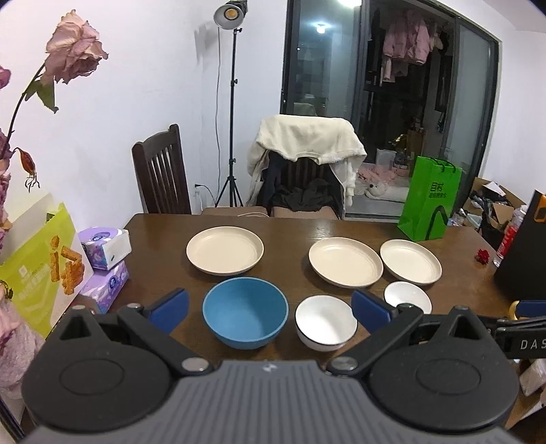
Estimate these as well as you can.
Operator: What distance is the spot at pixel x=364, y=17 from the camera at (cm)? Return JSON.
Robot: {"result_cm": 148.1}
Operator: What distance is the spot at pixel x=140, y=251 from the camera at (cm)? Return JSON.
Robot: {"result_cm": 65.7}
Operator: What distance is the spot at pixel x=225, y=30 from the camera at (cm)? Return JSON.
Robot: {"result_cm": 135.5}
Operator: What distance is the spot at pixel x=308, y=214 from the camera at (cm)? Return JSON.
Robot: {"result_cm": 144.4}
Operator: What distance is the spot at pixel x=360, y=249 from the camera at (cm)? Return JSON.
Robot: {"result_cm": 70.2}
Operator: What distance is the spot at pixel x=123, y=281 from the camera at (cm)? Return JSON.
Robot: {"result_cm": 52.4}
